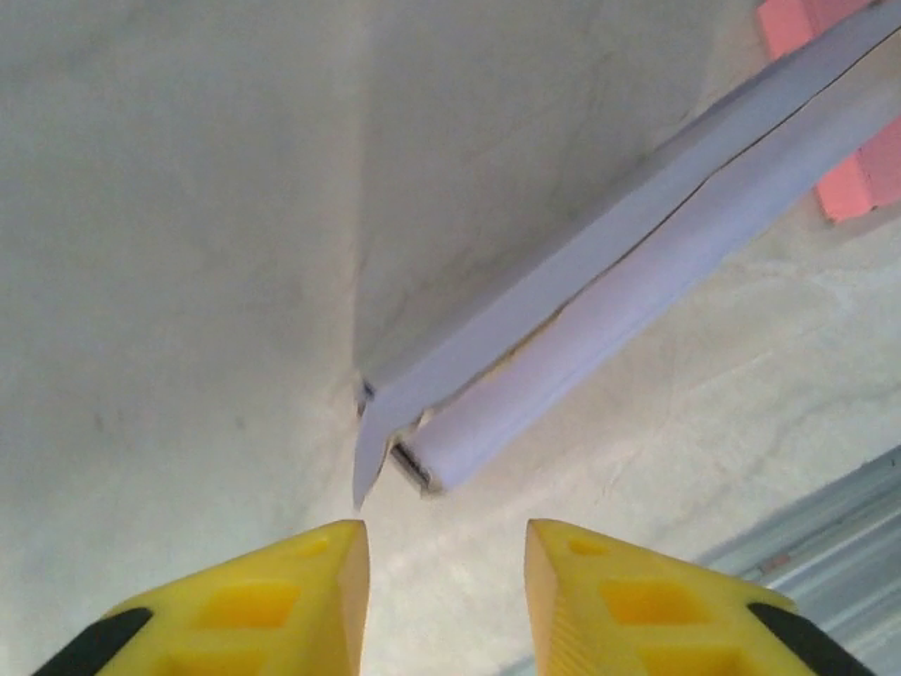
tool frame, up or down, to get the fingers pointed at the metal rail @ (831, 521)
down
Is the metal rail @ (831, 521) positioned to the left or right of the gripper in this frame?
right
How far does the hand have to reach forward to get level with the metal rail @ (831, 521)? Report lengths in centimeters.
18.1
